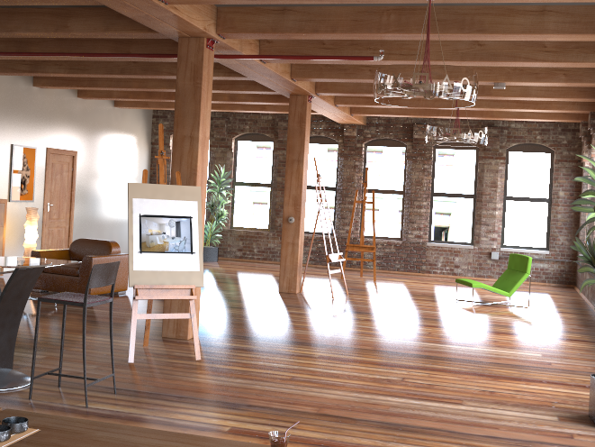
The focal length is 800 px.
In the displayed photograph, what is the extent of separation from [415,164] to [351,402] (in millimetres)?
11141

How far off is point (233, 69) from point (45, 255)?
3.70m

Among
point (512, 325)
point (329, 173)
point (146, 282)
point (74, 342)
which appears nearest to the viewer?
point (146, 282)

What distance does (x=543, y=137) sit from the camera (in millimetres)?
16023

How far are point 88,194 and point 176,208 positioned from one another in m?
8.73

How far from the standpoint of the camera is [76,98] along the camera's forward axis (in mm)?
14887

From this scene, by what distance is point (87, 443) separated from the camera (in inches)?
121

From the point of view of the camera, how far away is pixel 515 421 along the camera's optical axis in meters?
5.81

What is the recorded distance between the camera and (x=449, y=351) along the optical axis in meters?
8.39

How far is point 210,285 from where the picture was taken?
12902 millimetres

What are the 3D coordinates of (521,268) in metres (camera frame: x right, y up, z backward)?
(3.48, -0.69, -12.41)

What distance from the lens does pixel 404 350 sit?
8294mm

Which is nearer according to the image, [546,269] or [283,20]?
[283,20]

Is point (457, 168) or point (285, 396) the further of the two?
point (457, 168)

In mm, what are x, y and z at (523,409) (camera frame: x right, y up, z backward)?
(1727, -1419, -6154)

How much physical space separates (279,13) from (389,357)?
11.7ft

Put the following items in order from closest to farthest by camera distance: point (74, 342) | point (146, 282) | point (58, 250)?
point (146, 282), point (74, 342), point (58, 250)

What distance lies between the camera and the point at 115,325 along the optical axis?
8.74 m

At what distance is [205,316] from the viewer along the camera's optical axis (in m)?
9.71

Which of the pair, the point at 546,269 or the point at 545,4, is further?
the point at 546,269

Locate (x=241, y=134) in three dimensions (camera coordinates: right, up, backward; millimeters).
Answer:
(-1244, 1980, -17721)

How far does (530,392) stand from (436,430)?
1620mm

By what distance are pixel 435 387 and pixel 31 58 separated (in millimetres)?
6880
